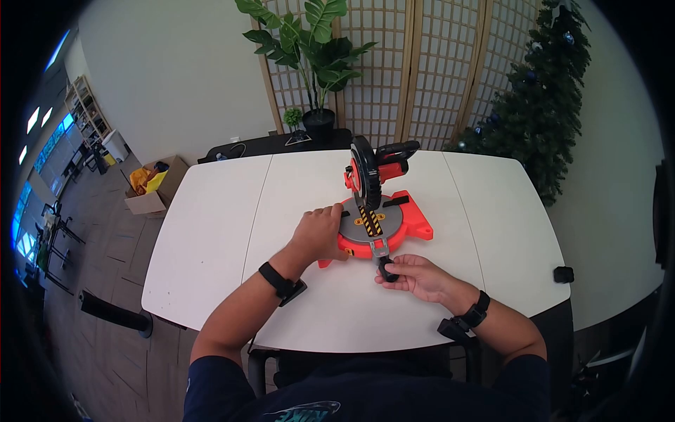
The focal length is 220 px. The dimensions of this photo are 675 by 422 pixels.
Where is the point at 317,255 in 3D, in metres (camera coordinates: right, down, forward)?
(-0.045, 0.076, 0.391)

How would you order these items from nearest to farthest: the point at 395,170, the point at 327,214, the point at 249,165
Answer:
1. the point at 395,170
2. the point at 327,214
3. the point at 249,165

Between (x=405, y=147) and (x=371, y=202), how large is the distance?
109 mm

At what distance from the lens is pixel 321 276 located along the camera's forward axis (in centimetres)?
47.5

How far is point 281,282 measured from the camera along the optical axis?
0.34m

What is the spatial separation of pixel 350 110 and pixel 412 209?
942mm

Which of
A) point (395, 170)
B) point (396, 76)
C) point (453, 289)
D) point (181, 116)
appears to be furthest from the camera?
point (181, 116)

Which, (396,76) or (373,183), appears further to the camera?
(396,76)

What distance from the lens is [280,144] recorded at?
3.799 ft

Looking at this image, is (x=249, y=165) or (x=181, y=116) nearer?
(x=249, y=165)

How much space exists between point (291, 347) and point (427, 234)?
383 mm

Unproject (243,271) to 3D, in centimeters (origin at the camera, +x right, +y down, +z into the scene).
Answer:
(-24.4, 14.1, 48.4)

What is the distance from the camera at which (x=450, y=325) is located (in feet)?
1.02

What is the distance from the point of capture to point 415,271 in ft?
1.14

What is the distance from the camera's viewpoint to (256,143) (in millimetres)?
1240

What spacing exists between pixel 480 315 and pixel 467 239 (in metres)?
0.26

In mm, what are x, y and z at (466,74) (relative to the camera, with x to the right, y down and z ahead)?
(734, -828, 915)

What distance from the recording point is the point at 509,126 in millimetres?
677

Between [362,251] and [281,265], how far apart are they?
6.56 inches

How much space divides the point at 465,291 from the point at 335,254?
25.5 centimetres

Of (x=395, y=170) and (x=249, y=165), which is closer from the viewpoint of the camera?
(x=395, y=170)

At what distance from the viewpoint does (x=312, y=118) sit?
3.612 feet

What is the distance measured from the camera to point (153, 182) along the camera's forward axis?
1230mm
